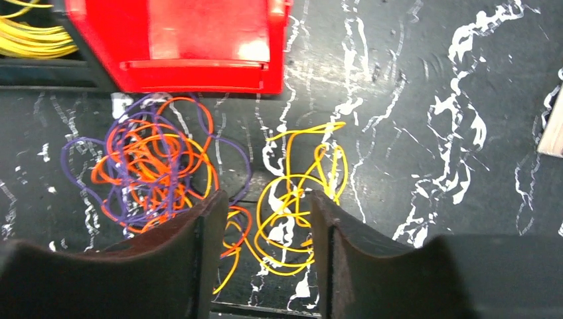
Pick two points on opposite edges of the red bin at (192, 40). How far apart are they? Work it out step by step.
Physical span: about 12.3 cm
Edges: (87, 47), (285, 47)
Span in the image = 285 - 87 = 198 px
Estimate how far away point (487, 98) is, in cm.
24.0
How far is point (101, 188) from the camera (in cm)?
26.1
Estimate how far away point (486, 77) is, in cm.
23.7
